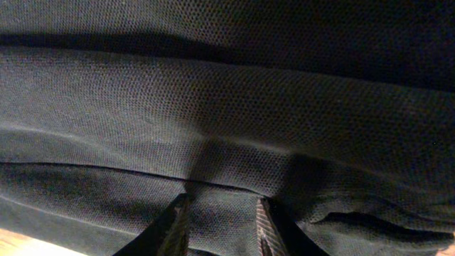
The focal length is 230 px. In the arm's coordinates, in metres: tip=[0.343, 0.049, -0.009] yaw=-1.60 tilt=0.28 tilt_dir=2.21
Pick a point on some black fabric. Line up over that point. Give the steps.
Black fabric: at (288, 106)
Where the gripper would land: (224, 211)
Gap right in the picture ≈ 0.018 m
Gap up in the picture ≈ 0.052 m
Picture right, in the arm's axes = (cos(yaw), sin(yaw)) = (cos(-1.60), sin(-1.60)) = (-0.029, -1.000)
Picture up, in the arm's axes = (-sin(yaw), cos(yaw)) = (1.000, -0.029)
Move = gap right · picture right + gap up · picture up = 0.018 · (-0.029, -1.000) + 0.052 · (1.000, -0.029) = (0.051, -0.020) m
Target = tip + move = (0.343, 0.049) + (0.051, -0.020) = (0.394, 0.029) m
Distance to move = √(0.051² + (-0.020)²) = 0.055 m
Lined up already (within 0.02 m)? 0.055 ≥ 0.02, so no
